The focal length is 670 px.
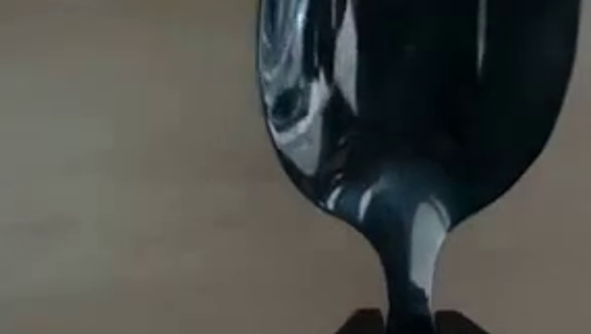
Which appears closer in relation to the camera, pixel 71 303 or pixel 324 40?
pixel 324 40

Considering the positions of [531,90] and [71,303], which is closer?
[531,90]

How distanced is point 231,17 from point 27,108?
0.131 feet

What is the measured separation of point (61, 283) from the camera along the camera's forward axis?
13.2cm

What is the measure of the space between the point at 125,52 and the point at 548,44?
0.071 metres

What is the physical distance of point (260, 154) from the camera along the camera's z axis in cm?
12.4

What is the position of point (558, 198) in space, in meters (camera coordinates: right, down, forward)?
(0.050, 0.006, 0.123)

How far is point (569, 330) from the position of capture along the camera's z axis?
0.129 meters

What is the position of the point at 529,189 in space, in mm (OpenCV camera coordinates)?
(44, 4, 123)

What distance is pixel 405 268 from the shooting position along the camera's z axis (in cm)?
10.5

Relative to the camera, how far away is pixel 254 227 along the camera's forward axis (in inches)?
5.02

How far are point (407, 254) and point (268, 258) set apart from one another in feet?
0.109

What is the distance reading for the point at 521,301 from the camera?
0.421 feet

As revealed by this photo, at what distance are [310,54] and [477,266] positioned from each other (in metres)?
0.054

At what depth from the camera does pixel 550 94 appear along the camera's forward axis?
10.7 centimetres

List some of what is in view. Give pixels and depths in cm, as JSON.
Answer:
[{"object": "orange-handled spoon", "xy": [413, 98], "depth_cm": 10.5}]

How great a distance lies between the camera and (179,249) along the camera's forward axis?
12.9 centimetres
